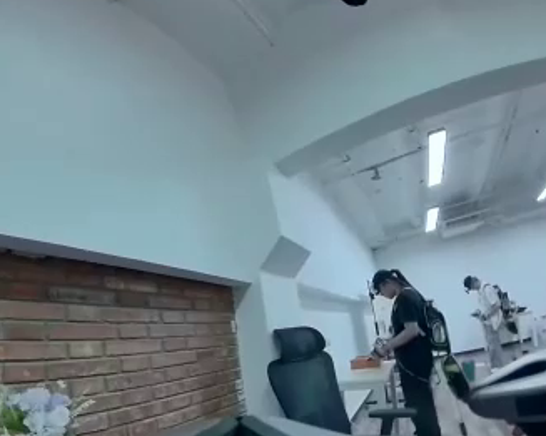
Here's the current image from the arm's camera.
Camera-to-surface at x=293, y=229 range? Report lengths in meters. Number only. -> 1.39
How far off is the surface at x=431, y=375 from whoever took this picture? Report lengths in meters. Number only. -> 1.40
Depth to the surface at x=29, y=207, please. Report lengths in meters. Number only. -> 0.48
What distance is the surface at x=259, y=171 from the camera at? Report lengths in meters. Number only. -> 1.42
Under 6 meters from the camera, the surface at x=324, y=276? (Y/N) -> Y.
What's the z-distance of the surface at x=436, y=126 from the camera? Report lengths in meters. Number only. -> 2.90
I'd like the distance from the camera to the surface at x=334, y=64. Report lengths in meters. Number only. -> 1.53
What is the true 3D distance from the surface at x=324, y=276 to the surface at x=293, y=229? Report lengths in meters. Number only. -> 1.11
